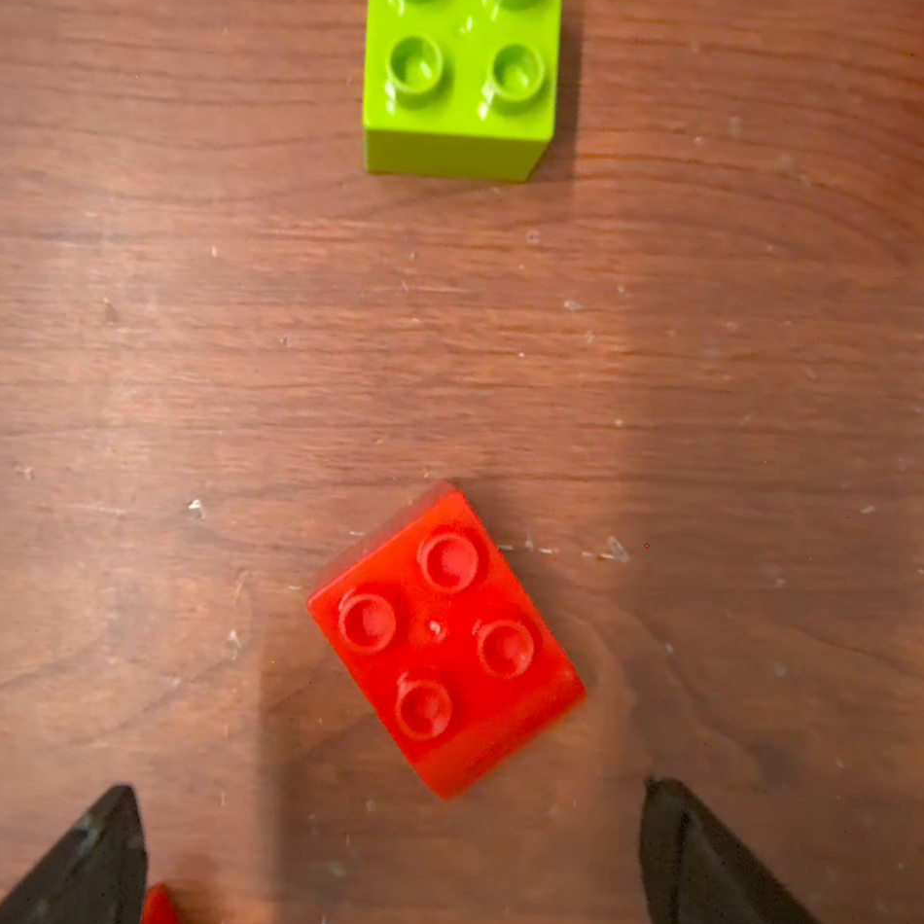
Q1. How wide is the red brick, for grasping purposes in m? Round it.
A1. 0.03 m

